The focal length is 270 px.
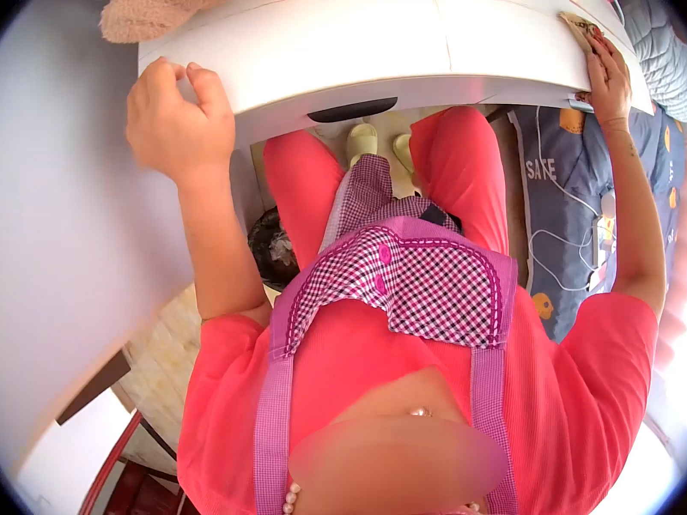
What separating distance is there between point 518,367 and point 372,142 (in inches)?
31.23

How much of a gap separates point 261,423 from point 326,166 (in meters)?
0.386

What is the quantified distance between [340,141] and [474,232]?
25.13 inches

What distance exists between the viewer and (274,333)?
22.3 centimetres

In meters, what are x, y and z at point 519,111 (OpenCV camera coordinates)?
(0.602, -0.493, 0.648)

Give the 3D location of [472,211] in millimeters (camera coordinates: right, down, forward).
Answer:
(203, -72, 378)

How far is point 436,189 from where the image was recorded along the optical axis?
43.8cm

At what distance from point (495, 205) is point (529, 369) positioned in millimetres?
304

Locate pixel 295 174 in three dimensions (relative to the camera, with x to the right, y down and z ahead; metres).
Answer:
(-0.080, -0.138, 0.423)

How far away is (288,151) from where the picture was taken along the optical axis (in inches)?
16.07

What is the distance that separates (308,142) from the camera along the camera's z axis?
1.353 ft

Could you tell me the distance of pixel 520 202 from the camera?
0.831m

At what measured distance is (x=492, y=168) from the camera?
36.1cm

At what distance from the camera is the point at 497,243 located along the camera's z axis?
0.380 meters

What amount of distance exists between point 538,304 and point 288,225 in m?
0.933

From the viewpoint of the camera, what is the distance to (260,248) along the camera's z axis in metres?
0.751

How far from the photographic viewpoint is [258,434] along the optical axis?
144mm
